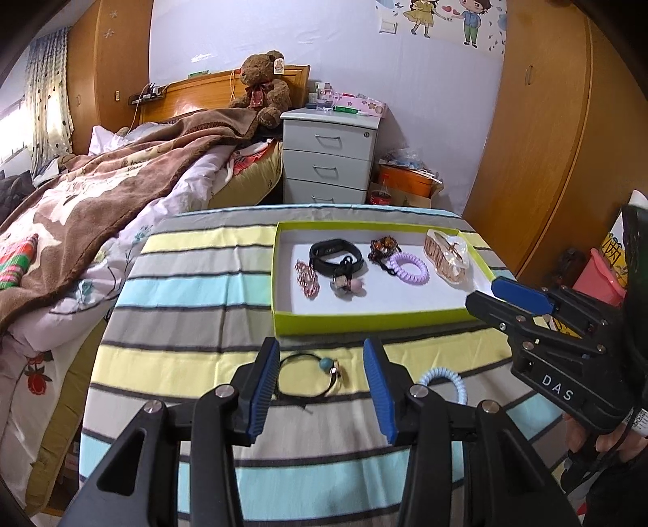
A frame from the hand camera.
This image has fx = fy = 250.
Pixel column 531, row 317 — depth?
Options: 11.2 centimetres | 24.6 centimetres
11.2 centimetres
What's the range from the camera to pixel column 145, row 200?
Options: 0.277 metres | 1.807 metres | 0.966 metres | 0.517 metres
0.517 metres
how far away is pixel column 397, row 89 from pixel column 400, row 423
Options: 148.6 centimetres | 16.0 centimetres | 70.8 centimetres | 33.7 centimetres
148.6 centimetres
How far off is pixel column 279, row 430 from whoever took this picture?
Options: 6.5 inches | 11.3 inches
6.5 inches
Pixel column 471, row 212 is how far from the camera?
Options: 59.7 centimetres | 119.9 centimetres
119.9 centimetres
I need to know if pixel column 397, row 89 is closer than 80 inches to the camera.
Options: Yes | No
Yes
